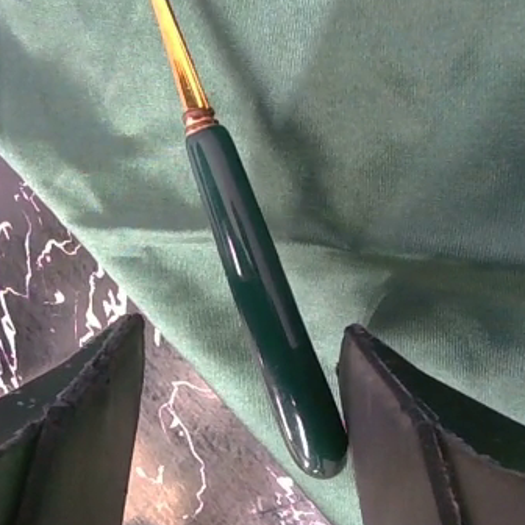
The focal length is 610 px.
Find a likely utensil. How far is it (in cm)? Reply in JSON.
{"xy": [300, 392], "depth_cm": 13.2}
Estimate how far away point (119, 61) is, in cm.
16.5
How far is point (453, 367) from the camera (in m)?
0.138
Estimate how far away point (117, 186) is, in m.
0.187
